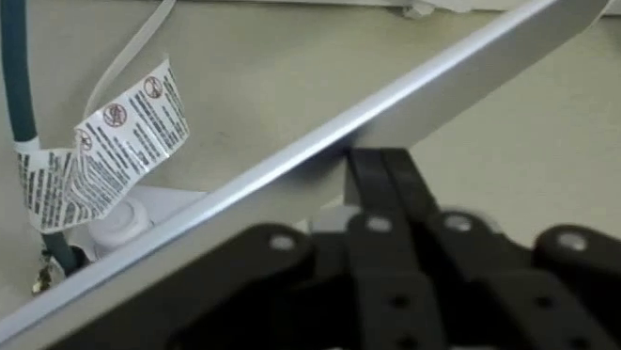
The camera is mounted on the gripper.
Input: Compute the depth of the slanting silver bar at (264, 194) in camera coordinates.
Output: That's 6.4 inches.
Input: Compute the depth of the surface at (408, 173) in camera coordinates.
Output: That's 6.1 inches.
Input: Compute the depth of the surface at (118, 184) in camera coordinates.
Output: That's 12.4 inches.
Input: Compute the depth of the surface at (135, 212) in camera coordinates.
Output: That's 13.4 inches.
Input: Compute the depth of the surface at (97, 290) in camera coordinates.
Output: That's 5.8 inches.
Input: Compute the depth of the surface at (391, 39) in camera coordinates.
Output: That's 16.8 inches.
